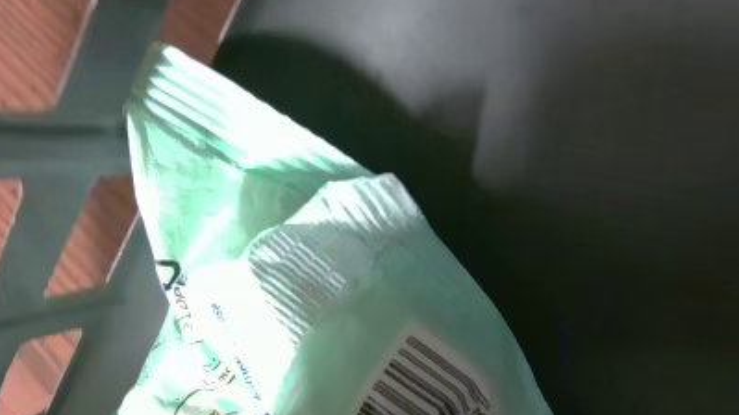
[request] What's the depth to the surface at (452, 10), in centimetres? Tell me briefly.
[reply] The camera is separated from the surface at (452, 10) by 11.1 centimetres.
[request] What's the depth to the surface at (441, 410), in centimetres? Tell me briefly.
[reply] The camera is separated from the surface at (441, 410) by 7.1 centimetres.
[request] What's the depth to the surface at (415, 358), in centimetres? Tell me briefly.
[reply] The camera is separated from the surface at (415, 358) by 7.1 centimetres.
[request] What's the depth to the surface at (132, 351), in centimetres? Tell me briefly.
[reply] The camera is separated from the surface at (132, 351) by 16.7 centimetres.
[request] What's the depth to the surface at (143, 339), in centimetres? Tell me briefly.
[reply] The camera is separated from the surface at (143, 339) by 16.5 centimetres.
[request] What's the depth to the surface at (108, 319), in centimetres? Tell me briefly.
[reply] The camera is separated from the surface at (108, 319) by 16.8 centimetres.
